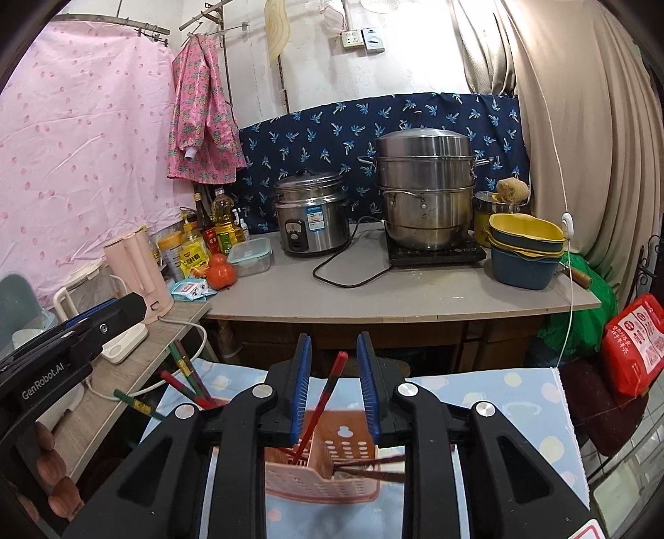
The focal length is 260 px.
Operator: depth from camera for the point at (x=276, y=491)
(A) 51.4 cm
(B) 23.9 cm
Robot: B
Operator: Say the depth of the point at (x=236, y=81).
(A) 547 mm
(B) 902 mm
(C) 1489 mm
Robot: B
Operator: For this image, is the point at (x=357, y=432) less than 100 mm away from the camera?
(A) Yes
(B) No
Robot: B
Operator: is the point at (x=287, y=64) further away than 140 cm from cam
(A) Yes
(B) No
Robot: B
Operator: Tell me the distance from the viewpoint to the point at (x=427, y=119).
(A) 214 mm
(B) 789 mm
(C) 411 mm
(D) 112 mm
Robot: B
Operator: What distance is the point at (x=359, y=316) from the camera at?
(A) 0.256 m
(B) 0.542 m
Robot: B
